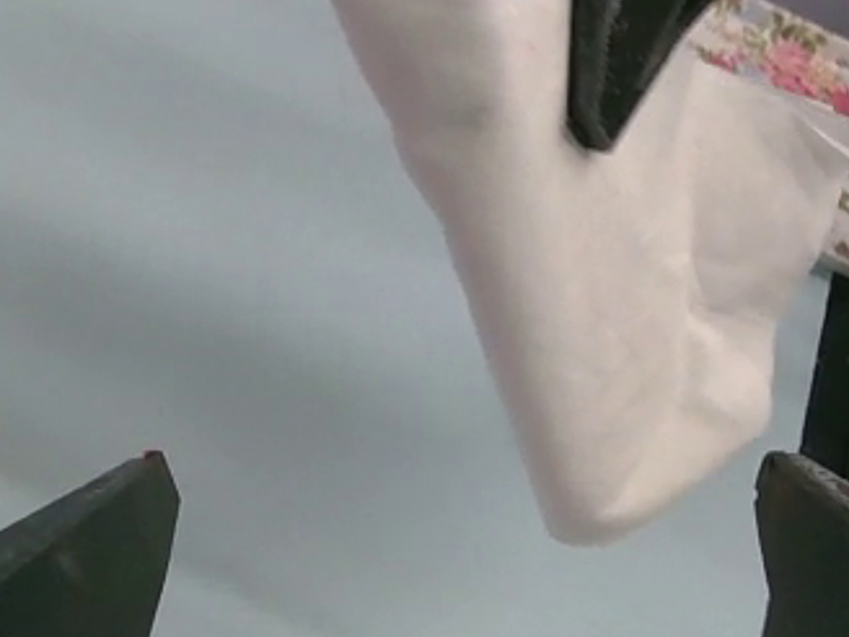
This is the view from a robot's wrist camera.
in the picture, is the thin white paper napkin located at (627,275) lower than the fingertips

no

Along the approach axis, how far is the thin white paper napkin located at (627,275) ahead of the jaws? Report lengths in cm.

around 6.8 cm

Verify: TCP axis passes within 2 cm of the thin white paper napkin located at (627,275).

no

